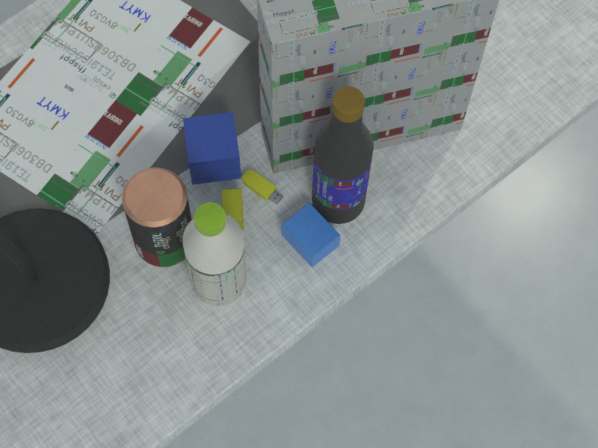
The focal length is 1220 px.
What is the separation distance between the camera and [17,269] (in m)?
1.312

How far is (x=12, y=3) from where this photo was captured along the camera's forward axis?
219.3cm

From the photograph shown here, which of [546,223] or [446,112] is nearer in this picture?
[446,112]

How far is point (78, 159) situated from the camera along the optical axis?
4.539ft

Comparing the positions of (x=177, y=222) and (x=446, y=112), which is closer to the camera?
(x=177, y=222)

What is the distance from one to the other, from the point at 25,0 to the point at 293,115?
1.090 meters

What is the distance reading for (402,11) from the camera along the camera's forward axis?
113.8 cm

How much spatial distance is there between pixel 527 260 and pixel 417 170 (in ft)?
2.245

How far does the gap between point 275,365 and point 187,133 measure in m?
0.689

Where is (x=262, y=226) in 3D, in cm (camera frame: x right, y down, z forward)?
(-4.0, 0.3, 135.6)

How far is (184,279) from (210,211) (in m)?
0.191

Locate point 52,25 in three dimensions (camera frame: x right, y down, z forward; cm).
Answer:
(-29.2, -23.6, 145.1)

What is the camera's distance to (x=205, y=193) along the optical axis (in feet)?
4.497

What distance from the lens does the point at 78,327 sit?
129.0 centimetres

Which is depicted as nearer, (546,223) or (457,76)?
(457,76)

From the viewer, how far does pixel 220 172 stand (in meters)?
1.354

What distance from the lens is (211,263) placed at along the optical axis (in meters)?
1.193
